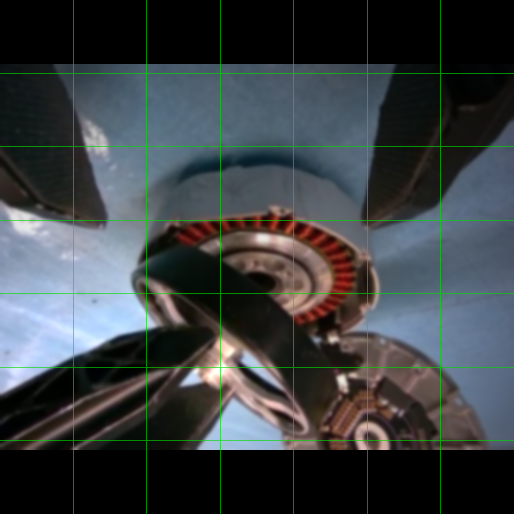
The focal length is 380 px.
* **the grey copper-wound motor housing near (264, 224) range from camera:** 5.2 inches
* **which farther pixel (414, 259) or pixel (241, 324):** pixel (414, 259)
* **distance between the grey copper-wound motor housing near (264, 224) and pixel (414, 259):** 3.4 inches
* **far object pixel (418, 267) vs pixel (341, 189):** pixel (418, 267)
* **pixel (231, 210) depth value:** 4.7 inches
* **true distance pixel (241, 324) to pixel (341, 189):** 3.0 inches
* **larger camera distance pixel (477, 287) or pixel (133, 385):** pixel (477, 287)
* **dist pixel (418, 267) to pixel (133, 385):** 5.5 inches
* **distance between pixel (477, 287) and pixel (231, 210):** 5.6 inches
